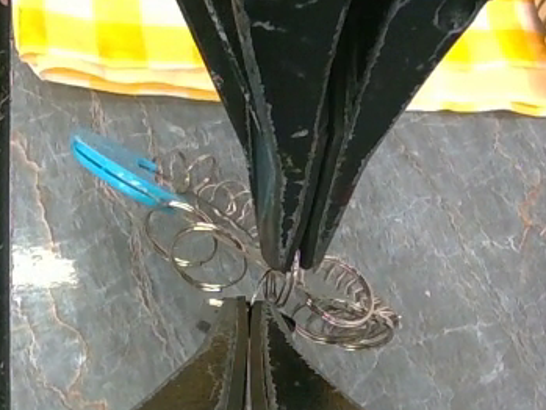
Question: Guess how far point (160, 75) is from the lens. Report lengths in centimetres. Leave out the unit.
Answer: 33.2

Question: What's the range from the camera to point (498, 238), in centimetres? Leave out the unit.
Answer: 36.8

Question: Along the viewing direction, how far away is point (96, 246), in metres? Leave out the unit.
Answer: 0.297

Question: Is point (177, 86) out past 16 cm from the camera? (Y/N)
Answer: Y

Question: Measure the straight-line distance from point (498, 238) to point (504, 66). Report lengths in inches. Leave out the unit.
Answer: 4.7

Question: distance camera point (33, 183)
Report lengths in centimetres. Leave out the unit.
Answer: 29.9

